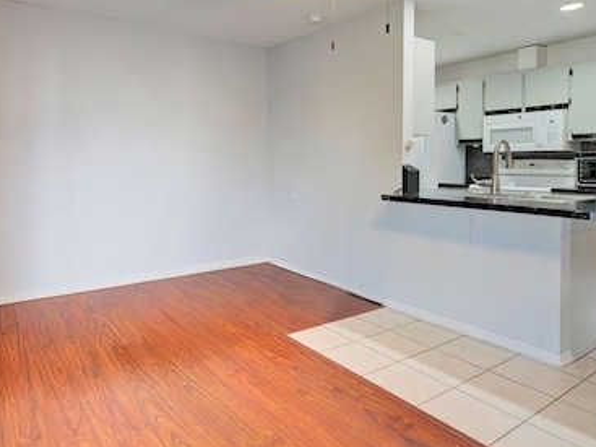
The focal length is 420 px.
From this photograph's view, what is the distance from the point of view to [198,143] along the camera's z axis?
432cm

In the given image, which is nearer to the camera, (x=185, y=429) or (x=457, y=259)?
(x=185, y=429)

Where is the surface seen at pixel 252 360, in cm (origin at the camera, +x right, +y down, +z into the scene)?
(-30, 83, 267)

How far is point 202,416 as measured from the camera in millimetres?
2078

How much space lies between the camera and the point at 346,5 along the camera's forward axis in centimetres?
339

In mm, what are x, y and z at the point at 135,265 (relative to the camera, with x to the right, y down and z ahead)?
(-1624, 407, 4032)

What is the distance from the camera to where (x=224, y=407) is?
216cm

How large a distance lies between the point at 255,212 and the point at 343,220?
49.5 inches

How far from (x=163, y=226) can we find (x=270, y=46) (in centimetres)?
239

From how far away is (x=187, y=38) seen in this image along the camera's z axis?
407 cm

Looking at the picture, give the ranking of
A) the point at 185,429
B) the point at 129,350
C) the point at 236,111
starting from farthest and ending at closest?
1. the point at 236,111
2. the point at 129,350
3. the point at 185,429

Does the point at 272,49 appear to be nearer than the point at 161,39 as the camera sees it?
No

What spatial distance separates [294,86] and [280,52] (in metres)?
0.50

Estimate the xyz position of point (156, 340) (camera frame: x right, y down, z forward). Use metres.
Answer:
(-0.98, 0.79, 2.86)

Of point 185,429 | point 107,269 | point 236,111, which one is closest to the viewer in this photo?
point 185,429

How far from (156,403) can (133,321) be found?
45.1 inches

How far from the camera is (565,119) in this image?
453 cm

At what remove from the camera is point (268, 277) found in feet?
14.6

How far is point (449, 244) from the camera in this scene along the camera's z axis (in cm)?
324

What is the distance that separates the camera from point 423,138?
4315mm

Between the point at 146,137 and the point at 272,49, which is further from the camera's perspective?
the point at 272,49

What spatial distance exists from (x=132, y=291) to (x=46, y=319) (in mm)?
815

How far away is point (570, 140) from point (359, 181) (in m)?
2.42
